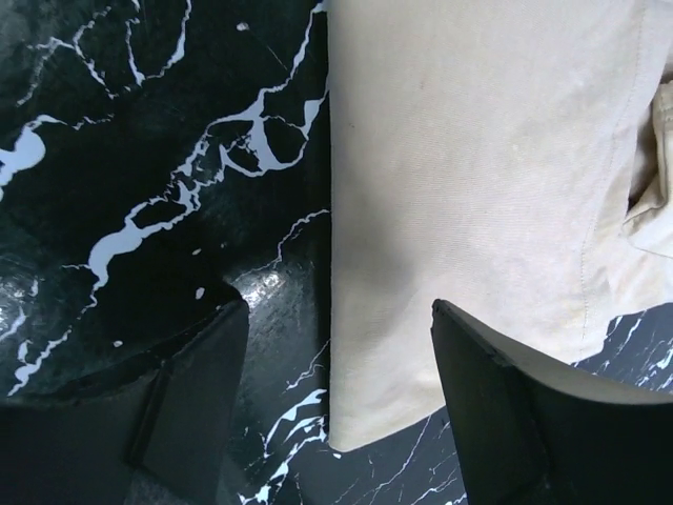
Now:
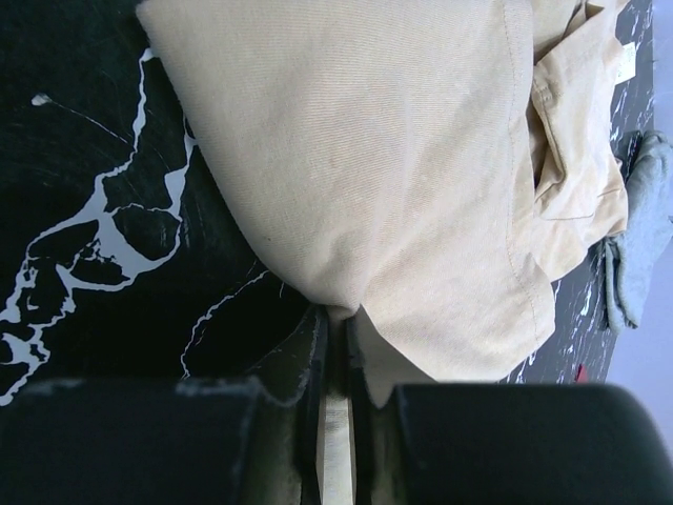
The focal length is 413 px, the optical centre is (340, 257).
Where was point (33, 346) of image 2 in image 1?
[192, 196]
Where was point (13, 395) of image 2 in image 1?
[173, 224]
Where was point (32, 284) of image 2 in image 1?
[203, 153]
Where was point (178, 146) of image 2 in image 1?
[320, 82]
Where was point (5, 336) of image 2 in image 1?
[179, 182]
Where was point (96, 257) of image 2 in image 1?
[245, 147]
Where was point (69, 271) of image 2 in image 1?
[227, 152]
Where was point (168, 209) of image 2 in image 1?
[301, 128]
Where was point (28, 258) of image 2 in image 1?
[206, 134]
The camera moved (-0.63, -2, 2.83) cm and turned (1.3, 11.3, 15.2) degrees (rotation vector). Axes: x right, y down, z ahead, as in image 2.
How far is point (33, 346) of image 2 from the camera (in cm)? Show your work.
Same point in image 1: (192, 196)
Lens distortion: small
Corrected for the turn = (192, 196) rotated by (-1.3, -11.3, -15.2) degrees = (82, 256)
Disparity in y = 256 - 346 = -90 px
Pixels from centre = 256 - 257 = -1 px
Depth = (focal length * move down - pixels from centre * move ahead) / disparity = (413 * (-2) - (-1) * 2.83) / (-90) = (-826 - (-2.83)) / (-90) = -823.17 / (-90) = 9.1 cm
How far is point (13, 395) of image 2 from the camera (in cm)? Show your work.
Same point in image 1: (173, 224)
Lens distortion: small
Corrected for the turn = (173, 224) rotated by (-1.3, -11.3, -15.2) degrees = (68, 292)
Disparity in y = 292 - 395 = -103 px
Pixels from centre = 292 - 257 = 35 px
Depth = (focal length * move down - pixels from centre * move ahead) / disparity = (413 * (-2) - 35 * 2.83) / (-103) = (-826 - 99.05) / (-103) = -925.05 / (-103) = 9.0 cm
